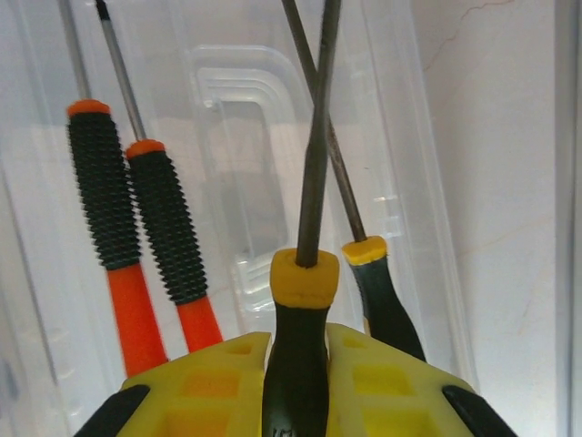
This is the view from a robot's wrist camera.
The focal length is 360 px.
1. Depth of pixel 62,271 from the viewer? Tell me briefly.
202 mm from the camera.
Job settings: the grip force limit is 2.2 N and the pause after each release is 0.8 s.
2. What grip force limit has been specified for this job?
The specified grip force limit is 2.2 N.
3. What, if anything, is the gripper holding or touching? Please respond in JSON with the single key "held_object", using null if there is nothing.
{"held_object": "screwdriver"}
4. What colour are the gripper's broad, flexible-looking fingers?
Yellow
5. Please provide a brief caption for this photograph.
Gripper and screwdrivers over a plastic container
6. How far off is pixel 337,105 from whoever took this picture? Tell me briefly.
About 221 mm from the camera.
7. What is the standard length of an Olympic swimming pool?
50 metres
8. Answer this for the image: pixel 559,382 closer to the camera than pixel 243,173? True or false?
false
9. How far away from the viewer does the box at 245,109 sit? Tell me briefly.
212 mm, roughly.
